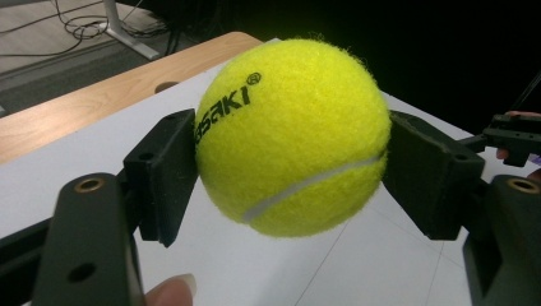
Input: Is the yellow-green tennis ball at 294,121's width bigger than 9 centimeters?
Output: Nope
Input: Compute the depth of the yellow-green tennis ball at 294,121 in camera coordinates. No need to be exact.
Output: 0.06 meters
